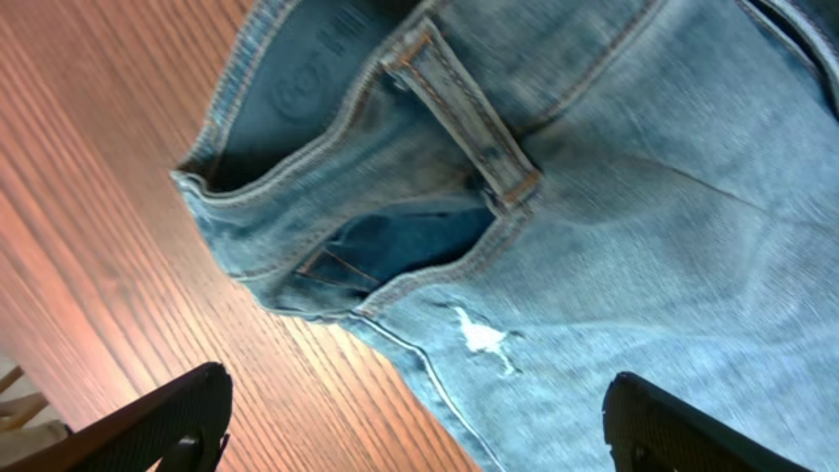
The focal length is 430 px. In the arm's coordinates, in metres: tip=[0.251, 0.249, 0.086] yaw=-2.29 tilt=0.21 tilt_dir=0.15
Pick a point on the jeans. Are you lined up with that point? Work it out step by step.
Jeans: pixel (407, 224)
Spot straight below the gripper: (449, 268)
Error right in the image ≈ -0.016 m
Error up in the image ≈ 0.017 m
Image right, in the arm's axes = (cos(yaw), sin(yaw)) = (cos(-2.29), sin(-2.29)) = (-0.659, -0.752)
Image up, in the arm's axes = (-sin(yaw), cos(yaw)) = (0.752, -0.659)
Move = error right × image right + error up × image up = -0.016 × (-0.659, -0.752) + 0.017 × (0.752, -0.659) = (0.023, 0.001) m
Target = tip + move = (0.251, 0.249) + (0.023, 0.001) = (0.274, 0.250) m
Distance to move = √(0.023² + 0.001²) = 0.023 m
Lined up (within 0.02 m)? 0.023 ≥ 0.02, so no
